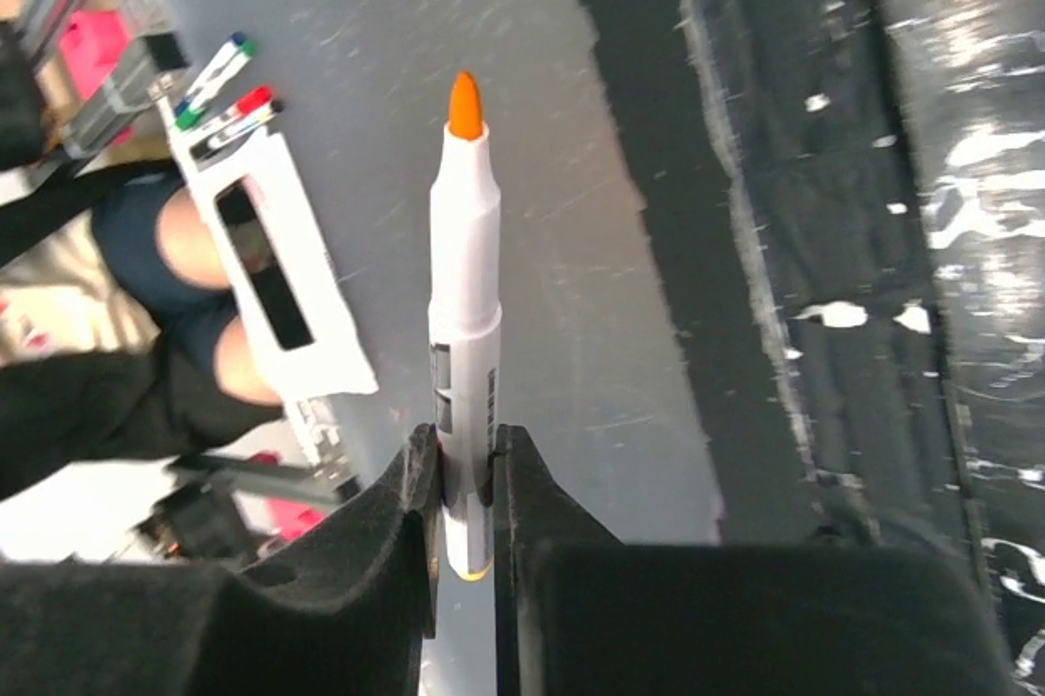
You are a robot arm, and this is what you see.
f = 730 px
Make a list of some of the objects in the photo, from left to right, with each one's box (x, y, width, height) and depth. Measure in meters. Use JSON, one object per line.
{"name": "pink box", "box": [58, 10, 72, 134], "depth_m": 0.673}
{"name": "white plastic tray", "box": [157, 98, 222, 366], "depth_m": 0.621}
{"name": "green marker", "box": [174, 32, 81, 98], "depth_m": 0.526}

